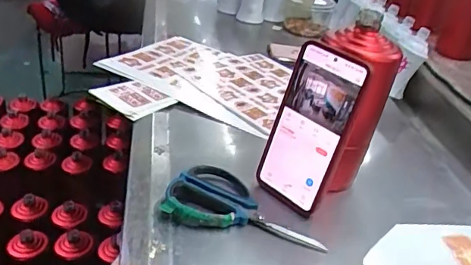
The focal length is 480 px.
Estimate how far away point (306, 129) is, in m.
0.49
